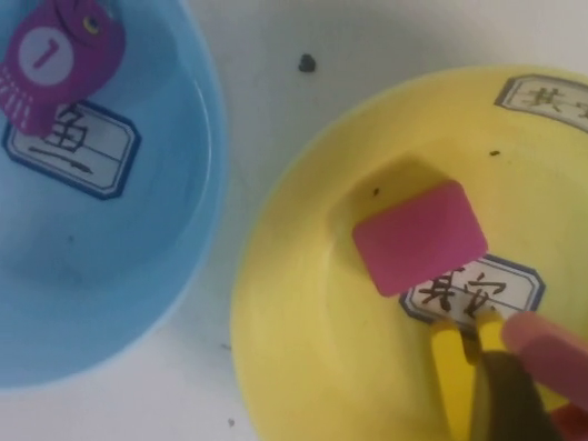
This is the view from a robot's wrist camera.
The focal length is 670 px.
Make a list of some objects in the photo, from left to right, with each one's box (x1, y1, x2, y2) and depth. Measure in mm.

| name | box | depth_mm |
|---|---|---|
| purple toy fish | [0, 0, 126, 137] | 180 |
| blue plate | [0, 0, 228, 388] | 200 |

